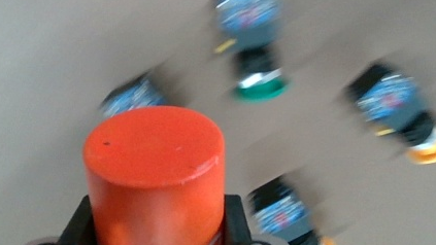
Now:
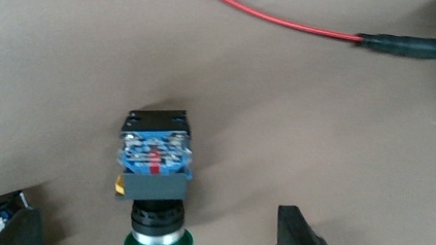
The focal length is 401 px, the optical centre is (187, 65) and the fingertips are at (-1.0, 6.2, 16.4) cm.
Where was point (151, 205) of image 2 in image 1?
[249, 53]
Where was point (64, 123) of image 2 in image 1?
[171, 10]
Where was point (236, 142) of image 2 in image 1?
out of view
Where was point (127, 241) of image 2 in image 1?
[235, 91]
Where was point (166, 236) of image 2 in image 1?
[264, 75]
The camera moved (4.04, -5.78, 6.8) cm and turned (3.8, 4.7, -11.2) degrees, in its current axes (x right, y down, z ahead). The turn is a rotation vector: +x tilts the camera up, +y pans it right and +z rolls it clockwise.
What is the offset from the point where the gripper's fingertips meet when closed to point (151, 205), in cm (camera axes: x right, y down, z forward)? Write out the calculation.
Match in image 1: (249, 53)
Lens distortion: small
Without the rotation = (249, 53) rotated by (-3.8, -4.7, 11.2) degrees = (214, 88)
Disparity in y = 88 - 205 = -117 px
Pixels from centre = 88 - 65 = 23 px
Depth = (focal length · move down - pixels from centre · move ahead) / disparity = (401 · (-5.78) - 23 · 6.8) / (-117) = (-2317.78 - 156.4) / (-117) = -2474.18 / (-117) = 21.1 cm
Right of the camera = (x - centre x) · depth / focal length = (151 - 187) · 21.1 / 401 = -1.9 cm
Down from the camera = (y - centre y) · depth / focal length = (205 - 65) · 21.1 / 401 = 7.4 cm
Offset = (right, down, depth) - fingertips = (-1.9, 7.4, 21.1) - (-1.0, 6.2, 16.4) = (-0.9, 1.2, 4.7) cm
Is that point where the fingertips would close? no
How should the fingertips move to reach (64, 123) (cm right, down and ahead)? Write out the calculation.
Match in image 1: (171, 10)
Lens distortion: small
Without the rotation = (171, 10) rotated by (-3.8, -4.7, 11.2) degrees = (147, 31)
Disparity in y = 31 - 123 = -92 px
Pixels from centre = 31 - 65 = -34 px
Depth = (focal length · move down - pixels from centre · move ahead) / disparity = (401 · (-5.78) - (-34) · 6.8) / (-92) = (-2317.78 - (-231.2)) / (-92) = -2086.58 / (-92) = 22.7 cm
Right of the camera = (x - centre x) · depth / focal length = (64 - 187) · 22.7 / 401 = -7.0 cm
Down from the camera = (y - centre y) · depth / focal length = (123 - 65) · 22.7 / 401 = 3.3 cm
Offset = (right, down, depth) - fingertips = (-7.0, 3.3, 22.7) - (-1.0, 6.2, 16.4) = (-6.0, -2.9, 6.3) cm
Is that point where the fingertips would close? no
